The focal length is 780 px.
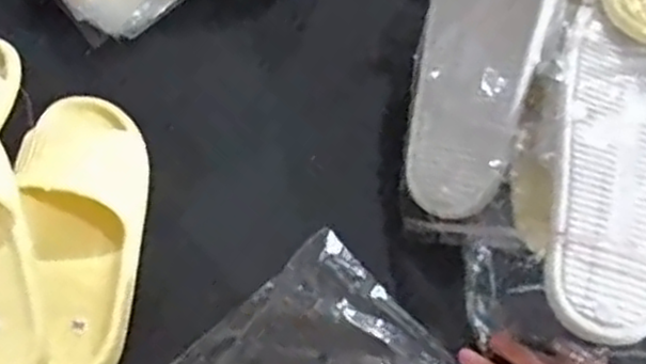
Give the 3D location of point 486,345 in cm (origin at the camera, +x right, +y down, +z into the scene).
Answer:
(12.6, 12.6, 61.6)

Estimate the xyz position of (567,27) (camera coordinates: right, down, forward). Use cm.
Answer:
(19.0, -12.1, 61.0)

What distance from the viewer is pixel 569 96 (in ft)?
1.914

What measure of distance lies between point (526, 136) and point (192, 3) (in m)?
0.365

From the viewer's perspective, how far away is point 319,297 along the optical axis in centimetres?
64.0

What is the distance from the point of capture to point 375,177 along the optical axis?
2.283 feet

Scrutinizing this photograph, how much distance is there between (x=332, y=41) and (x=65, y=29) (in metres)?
0.262

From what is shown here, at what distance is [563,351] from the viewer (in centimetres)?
59.2

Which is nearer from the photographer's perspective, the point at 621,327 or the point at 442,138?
the point at 621,327

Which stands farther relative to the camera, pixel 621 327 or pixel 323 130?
pixel 323 130

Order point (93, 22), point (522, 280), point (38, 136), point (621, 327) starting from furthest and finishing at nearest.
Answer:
point (93, 22), point (38, 136), point (522, 280), point (621, 327)

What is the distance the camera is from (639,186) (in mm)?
567

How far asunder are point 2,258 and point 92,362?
10.7 centimetres

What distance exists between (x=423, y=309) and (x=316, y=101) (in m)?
0.217

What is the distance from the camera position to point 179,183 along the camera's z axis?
737 mm

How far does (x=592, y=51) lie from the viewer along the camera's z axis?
0.603 m

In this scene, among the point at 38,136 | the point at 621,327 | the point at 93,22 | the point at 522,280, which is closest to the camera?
the point at 621,327

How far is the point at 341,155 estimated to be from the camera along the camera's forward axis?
71.1 cm

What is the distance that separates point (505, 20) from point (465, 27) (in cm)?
4.0

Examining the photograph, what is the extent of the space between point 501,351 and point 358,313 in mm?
113

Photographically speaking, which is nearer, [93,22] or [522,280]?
[522,280]

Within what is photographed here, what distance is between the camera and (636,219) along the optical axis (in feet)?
1.821

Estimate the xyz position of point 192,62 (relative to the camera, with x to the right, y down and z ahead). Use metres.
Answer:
(-0.127, -0.117, 0.758)
